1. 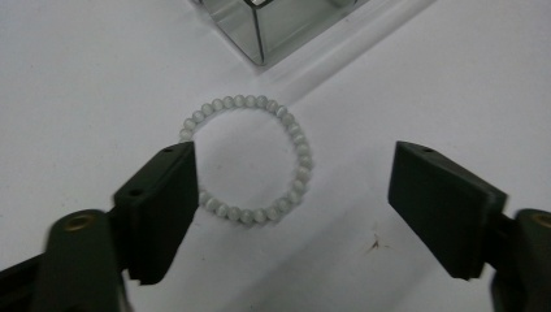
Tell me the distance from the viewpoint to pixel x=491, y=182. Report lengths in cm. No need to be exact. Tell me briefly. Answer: Measured from the camera, pixel x=491, y=182 is 12 centimetres away.
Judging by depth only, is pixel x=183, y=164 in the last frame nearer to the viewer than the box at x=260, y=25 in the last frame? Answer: yes
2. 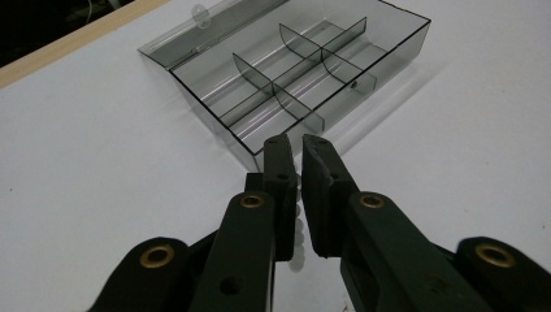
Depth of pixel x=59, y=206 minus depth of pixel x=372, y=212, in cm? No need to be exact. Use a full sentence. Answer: From the camera, pixel x=59, y=206 is more distant than pixel x=372, y=212 by 16 centimetres.
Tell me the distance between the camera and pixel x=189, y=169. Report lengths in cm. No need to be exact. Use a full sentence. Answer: The estimated depth of pixel x=189, y=169 from the camera is 23 centimetres.
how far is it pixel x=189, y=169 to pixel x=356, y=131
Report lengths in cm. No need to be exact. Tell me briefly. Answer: Pixel x=189, y=169 and pixel x=356, y=131 are 14 centimetres apart.
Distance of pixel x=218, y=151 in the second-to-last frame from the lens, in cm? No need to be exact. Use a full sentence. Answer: The image puts pixel x=218, y=151 in the second-to-last frame at a depth of 14 centimetres.
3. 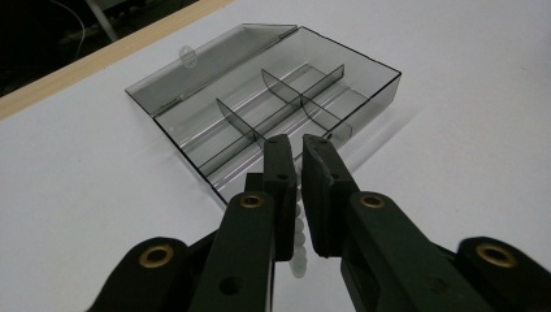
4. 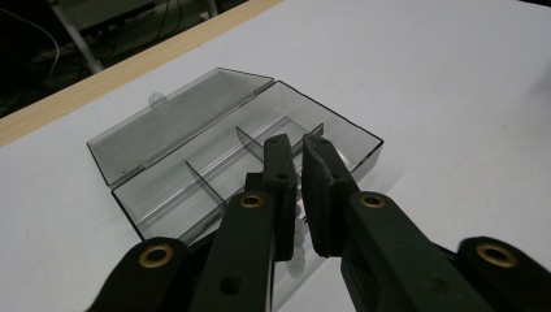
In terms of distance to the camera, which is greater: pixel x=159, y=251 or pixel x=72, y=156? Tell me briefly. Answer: For pixel x=159, y=251 versus pixel x=72, y=156, the deeper object is pixel x=72, y=156.
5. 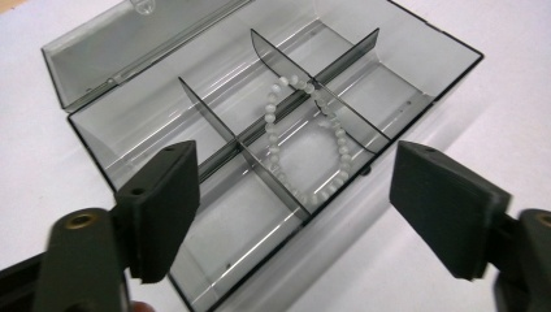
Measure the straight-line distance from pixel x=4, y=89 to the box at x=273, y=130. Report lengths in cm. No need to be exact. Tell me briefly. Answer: Straight-line distance, pixel x=4, y=89 to the box at x=273, y=130: 21 centimetres.
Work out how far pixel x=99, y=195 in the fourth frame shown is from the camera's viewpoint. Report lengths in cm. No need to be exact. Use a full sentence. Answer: Pixel x=99, y=195 in the fourth frame shown sits 27 centimetres from the camera.
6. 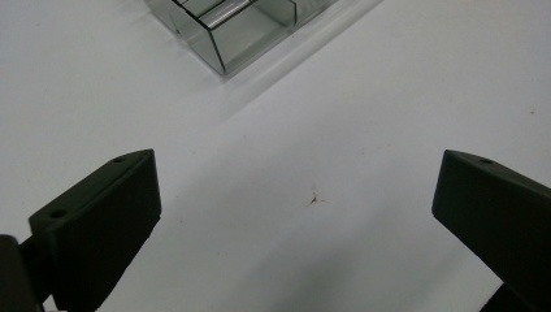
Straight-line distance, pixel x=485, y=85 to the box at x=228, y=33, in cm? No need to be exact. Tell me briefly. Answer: Pixel x=485, y=85 and the box at x=228, y=33 are 16 centimetres apart.
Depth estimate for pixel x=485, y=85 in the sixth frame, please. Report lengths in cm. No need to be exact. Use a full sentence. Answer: The distance from the camera to pixel x=485, y=85 in the sixth frame comes out to 17 centimetres.
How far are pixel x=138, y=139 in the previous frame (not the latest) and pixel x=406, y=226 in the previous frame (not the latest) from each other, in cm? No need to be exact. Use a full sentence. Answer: From pixel x=138, y=139 in the previous frame (not the latest) to pixel x=406, y=226 in the previous frame (not the latest) it is 17 centimetres.
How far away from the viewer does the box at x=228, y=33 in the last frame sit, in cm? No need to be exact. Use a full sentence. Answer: Seen from the camera, the box at x=228, y=33 in the last frame lies at a depth of 16 centimetres.
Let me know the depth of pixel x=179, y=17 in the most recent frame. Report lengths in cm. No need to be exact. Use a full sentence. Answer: The depth of pixel x=179, y=17 in the most recent frame is 18 centimetres.
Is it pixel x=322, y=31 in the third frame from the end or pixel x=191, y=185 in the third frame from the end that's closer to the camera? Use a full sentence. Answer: Of pixel x=191, y=185 in the third frame from the end and pixel x=322, y=31 in the third frame from the end, the one nearer the lens is pixel x=191, y=185 in the third frame from the end.
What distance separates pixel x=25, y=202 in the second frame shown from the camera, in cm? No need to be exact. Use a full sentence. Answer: Measured from the camera, pixel x=25, y=202 in the second frame shown is 24 centimetres away.
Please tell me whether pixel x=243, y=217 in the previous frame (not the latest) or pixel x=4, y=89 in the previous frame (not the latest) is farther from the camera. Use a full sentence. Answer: Checking pixel x=243, y=217 in the previous frame (not the latest) against pixel x=4, y=89 in the previous frame (not the latest), the farther from the camera turns out to be pixel x=4, y=89 in the previous frame (not the latest).
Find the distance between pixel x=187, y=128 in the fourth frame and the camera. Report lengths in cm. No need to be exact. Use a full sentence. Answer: Pixel x=187, y=128 in the fourth frame sits 31 centimetres from the camera.
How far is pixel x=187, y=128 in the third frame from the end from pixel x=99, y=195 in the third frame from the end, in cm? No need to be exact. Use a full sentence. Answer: A string stretched from pixel x=187, y=128 in the third frame from the end to pixel x=99, y=195 in the third frame from the end would measure 11 centimetres.
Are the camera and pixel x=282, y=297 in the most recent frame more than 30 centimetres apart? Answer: no
